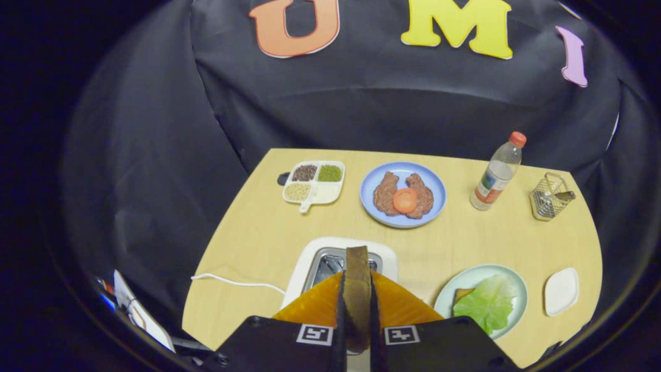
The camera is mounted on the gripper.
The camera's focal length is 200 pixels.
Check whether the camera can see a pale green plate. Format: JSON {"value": true}
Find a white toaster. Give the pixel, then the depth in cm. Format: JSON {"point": [383, 255], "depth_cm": 21.3}
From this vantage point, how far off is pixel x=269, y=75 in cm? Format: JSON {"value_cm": 56.8}
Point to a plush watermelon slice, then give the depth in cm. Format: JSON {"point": null, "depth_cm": null}
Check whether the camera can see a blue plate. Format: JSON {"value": true}
